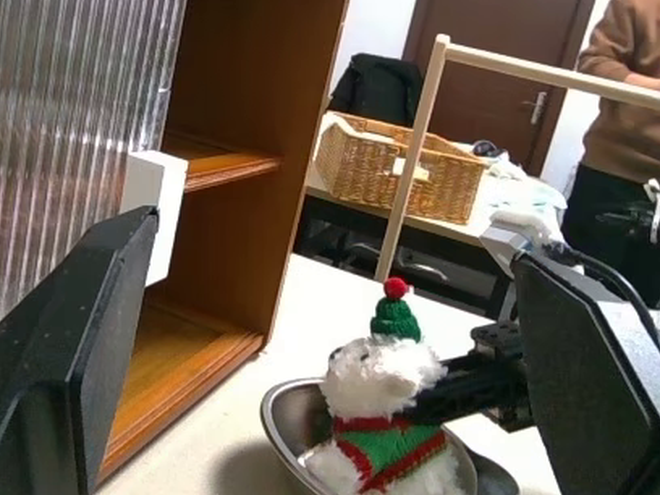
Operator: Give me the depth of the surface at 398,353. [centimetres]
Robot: 39.0 cm
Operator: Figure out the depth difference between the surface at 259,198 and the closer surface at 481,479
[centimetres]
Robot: 10.0 cm
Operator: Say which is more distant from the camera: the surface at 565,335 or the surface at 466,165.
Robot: the surface at 466,165
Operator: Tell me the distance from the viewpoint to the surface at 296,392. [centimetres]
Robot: 41.6 cm
